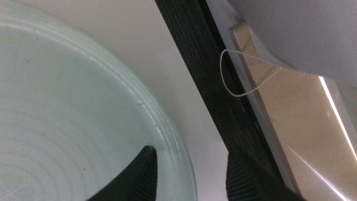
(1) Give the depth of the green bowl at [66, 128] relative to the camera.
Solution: Roughly 12.7 centimetres from the viewpoint.
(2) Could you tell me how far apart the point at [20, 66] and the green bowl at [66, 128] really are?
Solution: About 3.6 centimetres, straight-line.
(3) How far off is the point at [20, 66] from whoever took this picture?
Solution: Its depth is about 11.7 centimetres.
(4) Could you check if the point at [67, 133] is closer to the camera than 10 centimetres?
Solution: No
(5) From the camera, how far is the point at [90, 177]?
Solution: It's about 13.5 centimetres away.
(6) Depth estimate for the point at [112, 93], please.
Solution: 12.5 centimetres, roughly.
